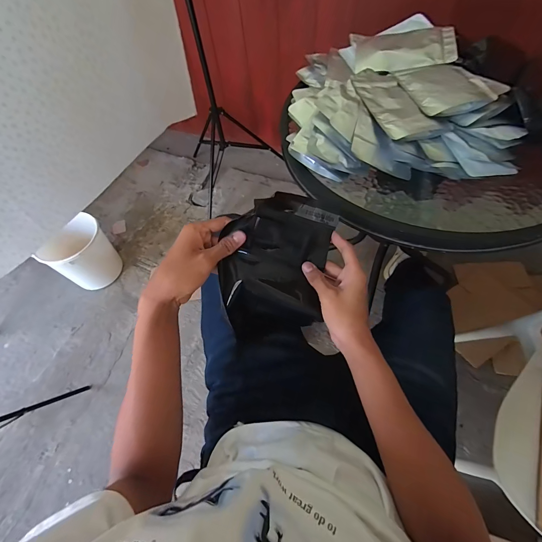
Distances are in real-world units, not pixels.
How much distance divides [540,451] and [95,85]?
4.228 feet

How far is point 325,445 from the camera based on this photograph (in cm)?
38.2

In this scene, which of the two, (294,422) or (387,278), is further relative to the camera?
(387,278)

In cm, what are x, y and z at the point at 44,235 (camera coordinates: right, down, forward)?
(-64.8, -10.2, 84.7)

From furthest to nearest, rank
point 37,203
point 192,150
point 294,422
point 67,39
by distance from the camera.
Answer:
point 192,150 → point 37,203 → point 67,39 → point 294,422

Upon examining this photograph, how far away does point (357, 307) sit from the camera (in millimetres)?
386

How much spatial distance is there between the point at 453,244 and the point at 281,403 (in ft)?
1.184

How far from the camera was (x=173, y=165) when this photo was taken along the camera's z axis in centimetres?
167.5

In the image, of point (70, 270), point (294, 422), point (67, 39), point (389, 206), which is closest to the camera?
point (294, 422)

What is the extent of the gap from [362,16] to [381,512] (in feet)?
4.492

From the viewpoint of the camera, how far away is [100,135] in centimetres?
87.8

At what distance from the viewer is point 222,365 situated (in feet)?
1.626

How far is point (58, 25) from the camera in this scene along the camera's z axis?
68.2 cm

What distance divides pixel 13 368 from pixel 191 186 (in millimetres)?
1065

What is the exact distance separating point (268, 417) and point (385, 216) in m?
0.362

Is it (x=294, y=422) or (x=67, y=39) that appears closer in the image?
(x=294, y=422)

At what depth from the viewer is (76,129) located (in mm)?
816

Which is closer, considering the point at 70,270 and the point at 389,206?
the point at 389,206

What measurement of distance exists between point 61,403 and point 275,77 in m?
1.515

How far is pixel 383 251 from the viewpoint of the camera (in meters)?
0.871

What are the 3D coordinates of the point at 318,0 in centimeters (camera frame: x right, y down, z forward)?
(16.7, -96.0, 105.2)

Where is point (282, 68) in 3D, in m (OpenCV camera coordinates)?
(0.048, -0.861, 1.264)

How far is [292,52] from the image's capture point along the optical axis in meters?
1.208
